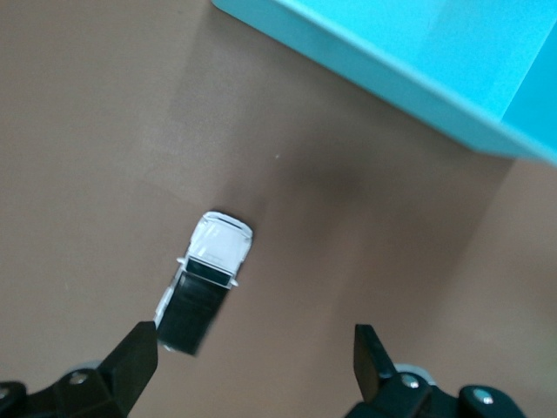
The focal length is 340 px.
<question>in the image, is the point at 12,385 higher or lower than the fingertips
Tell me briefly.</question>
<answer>The point at 12,385 is lower in the image.</answer>
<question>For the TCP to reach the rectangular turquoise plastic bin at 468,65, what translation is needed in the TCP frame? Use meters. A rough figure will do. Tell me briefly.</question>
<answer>It needs 0.19m to the right, 0.18m up and 0.18m forward.</answer>
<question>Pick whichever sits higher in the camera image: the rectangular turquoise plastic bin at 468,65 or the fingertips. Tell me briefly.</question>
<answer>The rectangular turquoise plastic bin at 468,65 is higher in the camera image.</answer>
